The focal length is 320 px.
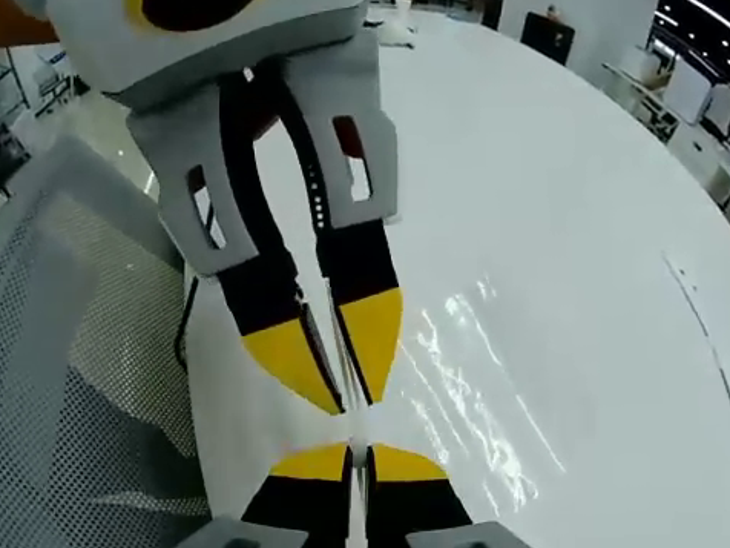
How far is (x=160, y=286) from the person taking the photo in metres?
0.248

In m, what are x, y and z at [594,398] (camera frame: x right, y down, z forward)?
(0.193, 0.101, 0.207)

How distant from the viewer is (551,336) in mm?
239

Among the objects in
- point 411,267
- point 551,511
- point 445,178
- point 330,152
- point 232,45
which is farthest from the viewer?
point 445,178

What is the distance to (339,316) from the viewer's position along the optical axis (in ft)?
0.350

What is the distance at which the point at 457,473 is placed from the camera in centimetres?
17.8

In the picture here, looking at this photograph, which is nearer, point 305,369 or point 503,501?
point 305,369

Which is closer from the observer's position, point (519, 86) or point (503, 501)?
point (503, 501)

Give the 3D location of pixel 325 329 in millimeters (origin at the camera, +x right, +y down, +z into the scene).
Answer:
(-29, 41, 235)

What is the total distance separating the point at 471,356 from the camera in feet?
0.746

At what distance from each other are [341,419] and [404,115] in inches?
16.10

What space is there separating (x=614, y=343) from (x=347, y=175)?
0.971 ft

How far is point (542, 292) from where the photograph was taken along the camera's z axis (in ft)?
0.870

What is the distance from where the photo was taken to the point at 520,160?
15.35 inches

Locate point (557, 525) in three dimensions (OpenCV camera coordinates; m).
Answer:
(0.142, 0.179, 0.149)

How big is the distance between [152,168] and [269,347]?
0.074 m

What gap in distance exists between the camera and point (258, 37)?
0.063 meters

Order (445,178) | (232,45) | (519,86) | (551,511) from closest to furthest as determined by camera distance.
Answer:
(232,45), (551,511), (445,178), (519,86)

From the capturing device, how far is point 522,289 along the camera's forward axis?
26.5cm

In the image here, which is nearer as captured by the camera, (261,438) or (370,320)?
(370,320)

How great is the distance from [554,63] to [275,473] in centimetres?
137.8

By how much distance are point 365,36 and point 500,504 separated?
0.259 metres

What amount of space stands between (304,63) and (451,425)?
0.217 meters
